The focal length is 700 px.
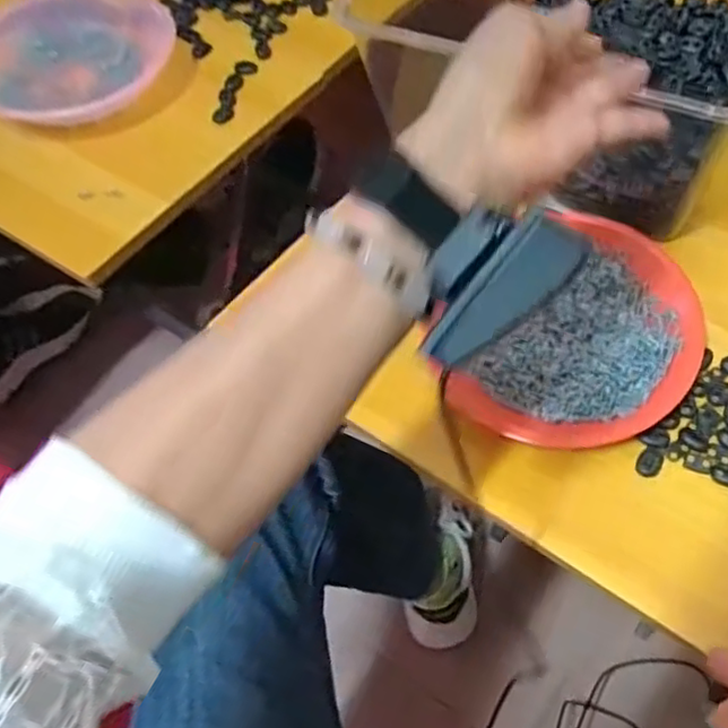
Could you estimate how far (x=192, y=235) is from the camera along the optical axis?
0.955 meters

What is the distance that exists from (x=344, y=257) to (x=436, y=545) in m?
0.584

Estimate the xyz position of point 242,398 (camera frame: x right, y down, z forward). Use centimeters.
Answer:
(-4.2, 1.3, 26.8)

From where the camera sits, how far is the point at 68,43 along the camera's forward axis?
2.475ft

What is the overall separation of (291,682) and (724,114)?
0.473 metres

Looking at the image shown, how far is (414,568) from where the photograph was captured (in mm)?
776

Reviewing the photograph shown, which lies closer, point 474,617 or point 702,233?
point 702,233

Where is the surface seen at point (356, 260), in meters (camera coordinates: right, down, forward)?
(0.000, -0.038, 0.269)

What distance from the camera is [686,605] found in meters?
0.394

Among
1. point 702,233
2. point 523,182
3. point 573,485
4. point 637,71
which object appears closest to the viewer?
point 523,182

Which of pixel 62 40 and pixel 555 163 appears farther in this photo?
pixel 62 40

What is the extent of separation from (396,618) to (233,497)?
672 millimetres

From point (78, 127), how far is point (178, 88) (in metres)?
0.097

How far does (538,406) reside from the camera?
1.535ft

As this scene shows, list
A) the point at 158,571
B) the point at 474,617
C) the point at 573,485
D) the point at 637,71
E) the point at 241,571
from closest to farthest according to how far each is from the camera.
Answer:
the point at 158,571 → the point at 637,71 → the point at 573,485 → the point at 241,571 → the point at 474,617

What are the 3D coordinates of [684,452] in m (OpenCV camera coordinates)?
(0.216, 0.060, 0.438)

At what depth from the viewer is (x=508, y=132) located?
281mm

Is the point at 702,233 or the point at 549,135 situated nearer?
the point at 549,135

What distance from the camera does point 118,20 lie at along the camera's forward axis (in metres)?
0.776

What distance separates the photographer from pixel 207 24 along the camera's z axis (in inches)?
29.77

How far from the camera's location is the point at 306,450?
28.1cm

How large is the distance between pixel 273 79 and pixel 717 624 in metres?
0.613

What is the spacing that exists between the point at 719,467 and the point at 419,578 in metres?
0.426
